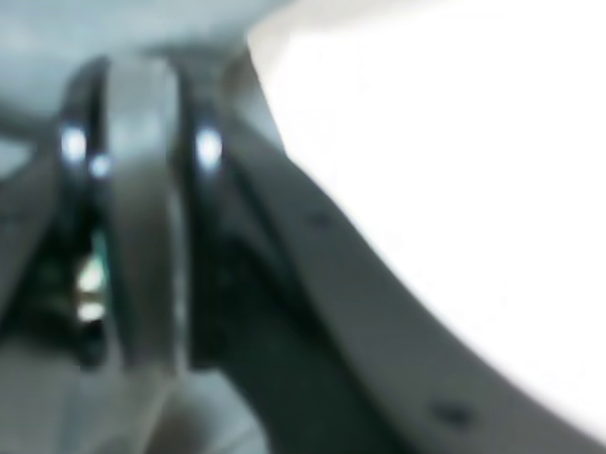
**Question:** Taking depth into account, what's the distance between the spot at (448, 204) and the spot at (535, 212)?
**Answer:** 0.038 m

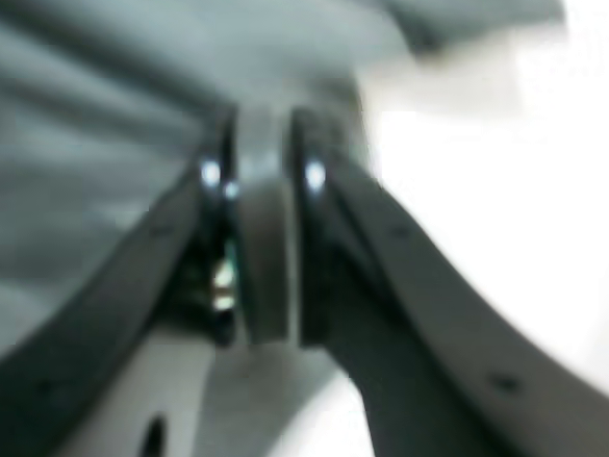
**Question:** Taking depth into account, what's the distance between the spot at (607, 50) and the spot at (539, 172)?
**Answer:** 0.078 m

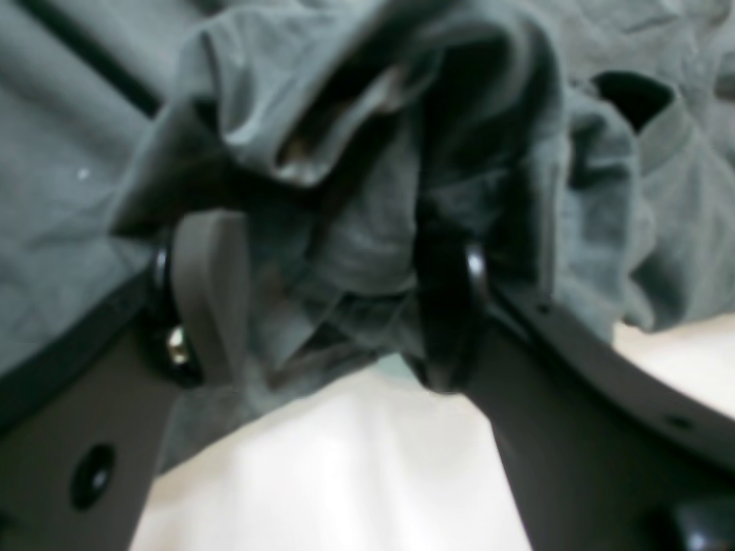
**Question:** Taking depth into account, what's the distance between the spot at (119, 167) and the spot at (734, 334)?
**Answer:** 0.316 m

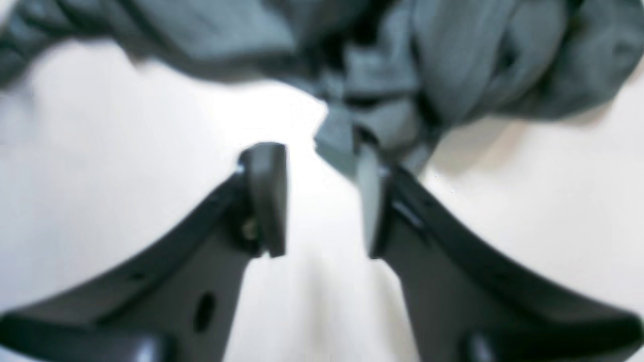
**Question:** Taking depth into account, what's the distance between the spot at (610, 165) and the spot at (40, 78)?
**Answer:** 0.413 m

